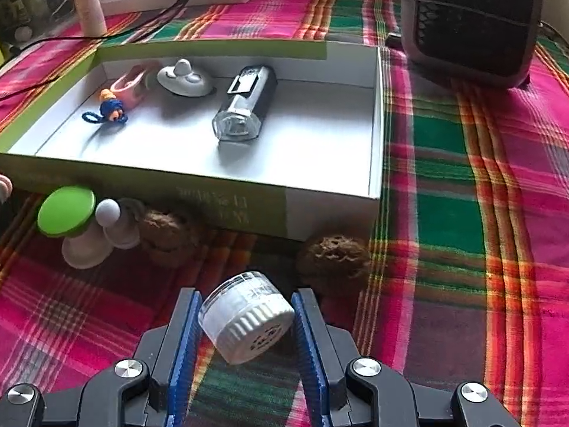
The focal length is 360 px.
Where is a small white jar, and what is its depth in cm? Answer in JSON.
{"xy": [248, 317], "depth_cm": 10.2}
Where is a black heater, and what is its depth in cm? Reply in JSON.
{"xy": [473, 4], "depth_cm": 19.6}
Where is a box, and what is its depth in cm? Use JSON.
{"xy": [334, 178], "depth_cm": 18.9}
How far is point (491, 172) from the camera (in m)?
0.179
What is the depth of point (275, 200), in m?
0.145
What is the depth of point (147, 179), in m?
0.164
